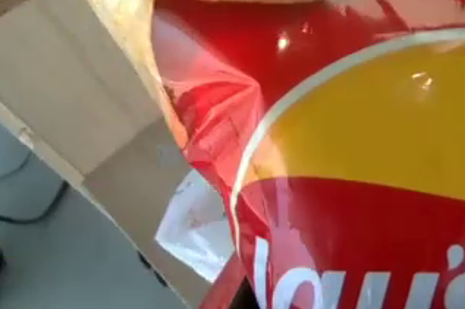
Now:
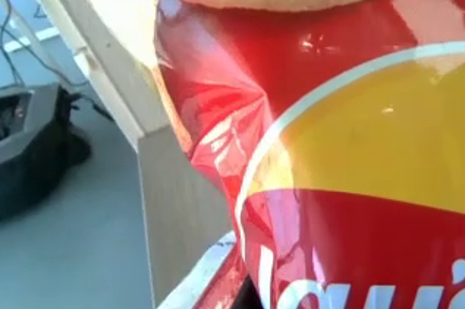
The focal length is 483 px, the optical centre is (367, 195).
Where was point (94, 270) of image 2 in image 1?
out of view
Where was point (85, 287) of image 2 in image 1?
out of view
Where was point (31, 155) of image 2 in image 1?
out of view
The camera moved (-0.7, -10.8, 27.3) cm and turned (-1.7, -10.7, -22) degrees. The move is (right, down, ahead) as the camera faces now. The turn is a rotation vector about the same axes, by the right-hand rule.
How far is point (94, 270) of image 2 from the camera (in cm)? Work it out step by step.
Same point in image 1: out of view, so can't triangulate
Depth by eye ~ 132.5 cm
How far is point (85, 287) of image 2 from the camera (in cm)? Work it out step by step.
Same point in image 1: out of view, so can't triangulate
Depth by eye ~ 129.0 cm
